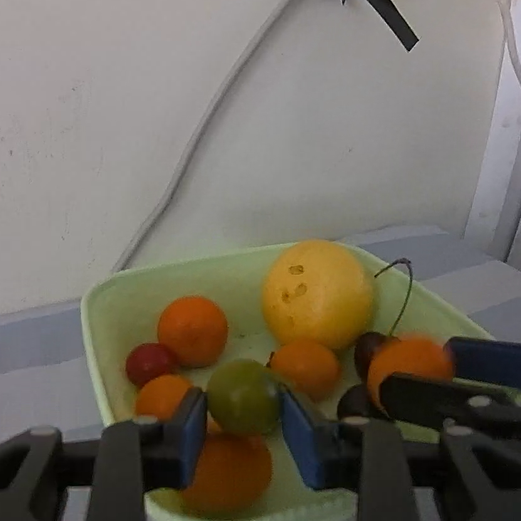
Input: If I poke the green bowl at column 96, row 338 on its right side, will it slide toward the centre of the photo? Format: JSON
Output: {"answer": "no"}
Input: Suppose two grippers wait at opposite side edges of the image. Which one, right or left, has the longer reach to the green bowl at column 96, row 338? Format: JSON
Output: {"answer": "right"}
